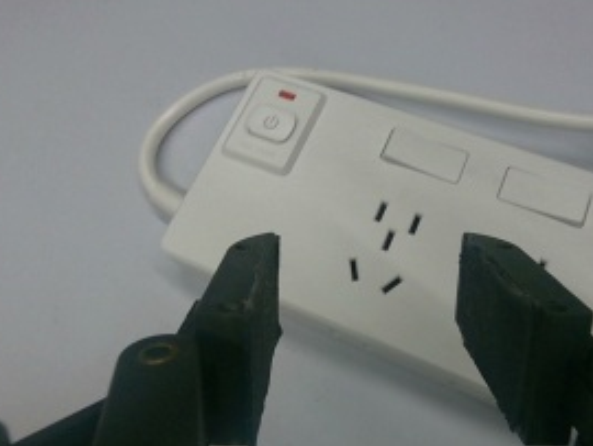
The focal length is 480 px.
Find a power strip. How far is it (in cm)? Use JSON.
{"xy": [339, 172], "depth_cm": 17.6}
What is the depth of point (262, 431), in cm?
17.1
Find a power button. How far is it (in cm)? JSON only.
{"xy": [271, 124], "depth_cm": 18.3}
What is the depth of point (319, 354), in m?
0.178
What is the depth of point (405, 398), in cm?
17.0
